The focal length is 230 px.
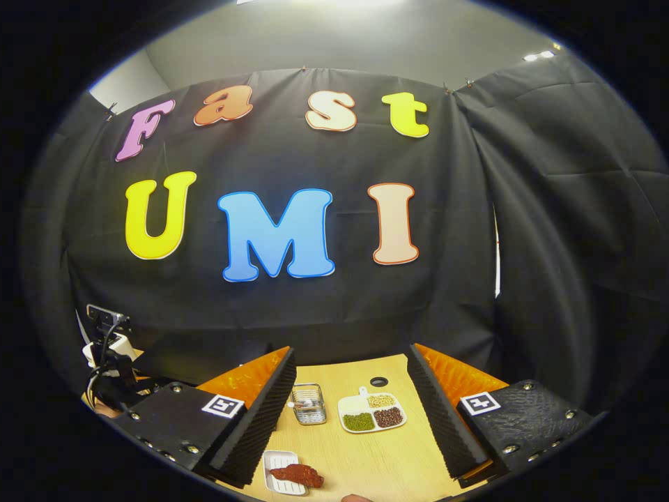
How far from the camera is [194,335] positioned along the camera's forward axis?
592 mm

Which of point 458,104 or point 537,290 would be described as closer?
point 537,290

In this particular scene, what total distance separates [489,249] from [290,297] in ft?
2.375

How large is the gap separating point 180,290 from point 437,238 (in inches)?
34.90

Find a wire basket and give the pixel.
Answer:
[309,404]

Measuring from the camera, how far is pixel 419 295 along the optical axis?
27.80 inches

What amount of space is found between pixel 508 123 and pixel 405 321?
37.35 inches

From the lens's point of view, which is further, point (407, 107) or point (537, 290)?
point (407, 107)

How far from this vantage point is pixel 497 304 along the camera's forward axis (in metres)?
0.650

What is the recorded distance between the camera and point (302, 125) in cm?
63.1

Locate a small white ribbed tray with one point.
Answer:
(289, 487)

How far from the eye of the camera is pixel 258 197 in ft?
2.029

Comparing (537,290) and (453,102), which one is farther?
(453,102)

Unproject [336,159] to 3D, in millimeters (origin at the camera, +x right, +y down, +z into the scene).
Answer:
(4, -330, 653)

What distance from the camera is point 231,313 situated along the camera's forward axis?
2.023 ft

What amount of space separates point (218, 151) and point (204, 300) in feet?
1.771

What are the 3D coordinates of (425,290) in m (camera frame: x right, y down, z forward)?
(0.311, 0.153, 0.709)

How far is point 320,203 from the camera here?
0.648 metres

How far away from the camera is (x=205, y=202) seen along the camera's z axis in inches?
23.28
